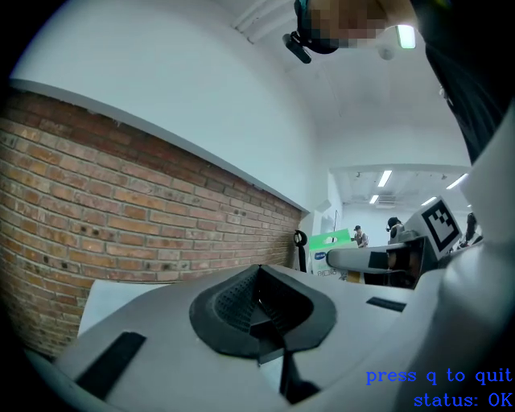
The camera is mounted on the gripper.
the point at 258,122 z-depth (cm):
73.9
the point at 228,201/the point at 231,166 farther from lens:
point at 228,201
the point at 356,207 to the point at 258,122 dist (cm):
672.9
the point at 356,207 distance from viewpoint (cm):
516.5
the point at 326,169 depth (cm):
157.3
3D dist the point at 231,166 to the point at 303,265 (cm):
107.1
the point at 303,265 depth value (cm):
106.6
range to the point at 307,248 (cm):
147.0
